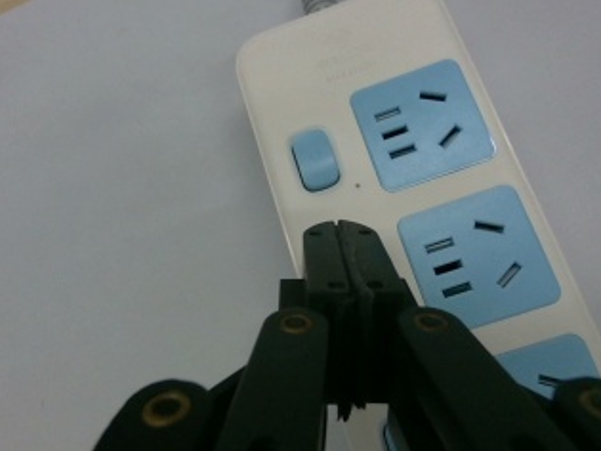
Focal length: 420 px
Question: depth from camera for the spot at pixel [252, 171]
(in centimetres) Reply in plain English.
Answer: The distance between the lens and the spot at pixel [252, 171] is 16.0 centimetres.

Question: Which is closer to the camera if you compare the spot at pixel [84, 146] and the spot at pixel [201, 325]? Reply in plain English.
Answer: For the spot at pixel [84, 146] versus the spot at pixel [201, 325], closer to the camera is the spot at pixel [201, 325].

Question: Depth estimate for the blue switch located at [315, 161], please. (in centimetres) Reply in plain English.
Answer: Judging by eye, the blue switch located at [315, 161] is 12.4 centimetres from the camera.

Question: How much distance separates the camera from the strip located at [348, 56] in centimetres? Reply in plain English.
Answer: Measured from the camera, the strip located at [348, 56] is 13.1 centimetres away.

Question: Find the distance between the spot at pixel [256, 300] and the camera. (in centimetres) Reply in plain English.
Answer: The distance from the camera to the spot at pixel [256, 300] comes out to 14.9 centimetres.

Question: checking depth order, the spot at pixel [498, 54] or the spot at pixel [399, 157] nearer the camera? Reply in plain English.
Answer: Looking at the spot at pixel [498, 54] and the spot at pixel [399, 157], the camera sits closer to the spot at pixel [399, 157].

